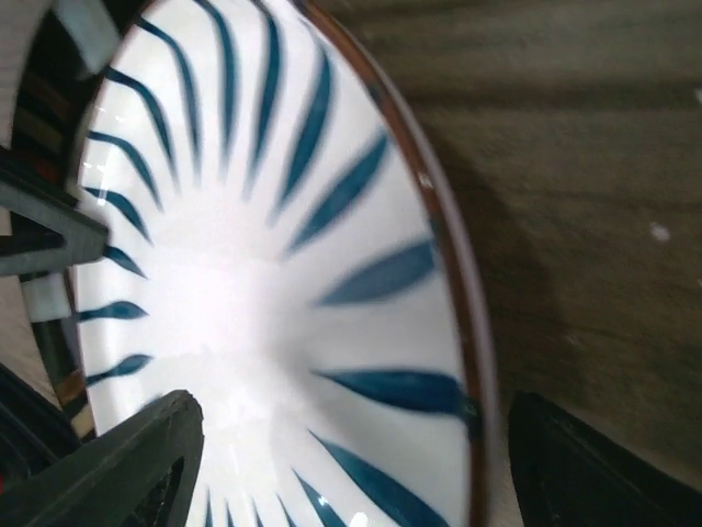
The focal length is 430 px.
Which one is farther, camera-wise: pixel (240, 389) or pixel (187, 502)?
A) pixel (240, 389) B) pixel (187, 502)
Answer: A)
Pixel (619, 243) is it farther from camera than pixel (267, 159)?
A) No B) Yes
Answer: A)
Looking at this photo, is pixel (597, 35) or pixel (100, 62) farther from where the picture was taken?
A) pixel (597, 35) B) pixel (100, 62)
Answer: B)
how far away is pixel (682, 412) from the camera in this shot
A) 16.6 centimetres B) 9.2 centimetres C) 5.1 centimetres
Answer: B)
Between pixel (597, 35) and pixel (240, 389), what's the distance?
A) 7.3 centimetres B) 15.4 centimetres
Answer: B)
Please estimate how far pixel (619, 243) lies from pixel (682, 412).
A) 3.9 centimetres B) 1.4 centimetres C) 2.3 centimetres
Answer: A)
